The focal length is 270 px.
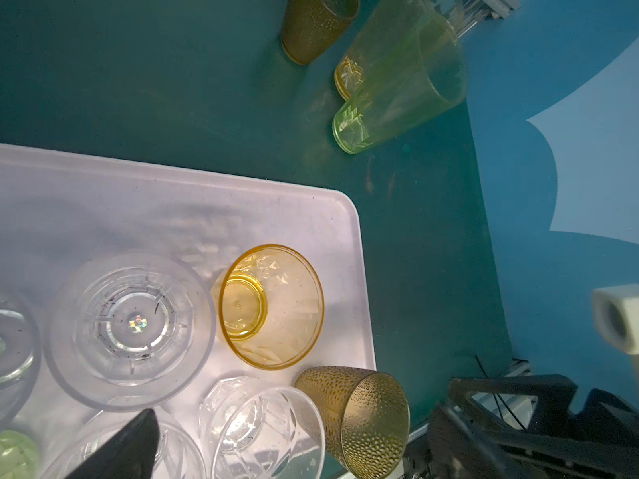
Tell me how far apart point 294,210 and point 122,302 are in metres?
0.190

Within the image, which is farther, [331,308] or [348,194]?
[348,194]

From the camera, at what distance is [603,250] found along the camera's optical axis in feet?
1.655

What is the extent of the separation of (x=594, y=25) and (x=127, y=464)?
0.785 metres

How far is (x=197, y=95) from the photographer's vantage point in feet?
0.901

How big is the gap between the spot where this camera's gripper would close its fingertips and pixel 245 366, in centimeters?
18.0

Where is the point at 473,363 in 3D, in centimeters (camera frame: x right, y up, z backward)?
(26.5, -20.3, -48.0)

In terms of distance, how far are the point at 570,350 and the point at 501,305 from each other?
121 mm

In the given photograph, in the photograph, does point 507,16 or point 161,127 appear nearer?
point 161,127

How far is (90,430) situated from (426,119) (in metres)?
0.405

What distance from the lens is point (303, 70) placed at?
1.211 feet

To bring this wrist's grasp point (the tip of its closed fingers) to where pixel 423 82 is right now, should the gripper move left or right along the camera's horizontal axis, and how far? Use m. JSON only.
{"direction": "right", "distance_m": 0.107}

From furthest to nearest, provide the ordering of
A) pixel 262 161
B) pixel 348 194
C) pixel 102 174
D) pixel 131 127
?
pixel 348 194 → pixel 262 161 → pixel 131 127 → pixel 102 174

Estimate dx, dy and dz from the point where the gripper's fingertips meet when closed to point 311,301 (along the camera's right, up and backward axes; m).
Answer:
(0.003, 0.010, -0.129)

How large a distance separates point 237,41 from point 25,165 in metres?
0.240

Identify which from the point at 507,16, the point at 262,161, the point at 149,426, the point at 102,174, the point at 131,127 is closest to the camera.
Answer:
the point at 149,426

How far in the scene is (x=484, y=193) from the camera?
2.071 feet

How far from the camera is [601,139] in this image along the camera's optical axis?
517 millimetres

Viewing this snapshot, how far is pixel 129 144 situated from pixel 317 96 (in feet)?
0.791

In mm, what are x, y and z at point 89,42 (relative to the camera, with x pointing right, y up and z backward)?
(-198, 158, -226)

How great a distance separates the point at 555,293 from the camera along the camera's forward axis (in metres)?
0.541

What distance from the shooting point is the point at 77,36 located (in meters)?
0.222

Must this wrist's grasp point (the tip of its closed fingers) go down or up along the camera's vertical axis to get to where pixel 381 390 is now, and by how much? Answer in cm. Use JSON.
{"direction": "down", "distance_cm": 6.2}

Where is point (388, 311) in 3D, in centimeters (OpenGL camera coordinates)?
(9.5, -9.6, -38.3)

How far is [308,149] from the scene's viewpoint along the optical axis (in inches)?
13.77

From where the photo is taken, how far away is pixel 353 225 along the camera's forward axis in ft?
1.190

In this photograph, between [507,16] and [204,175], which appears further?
[507,16]
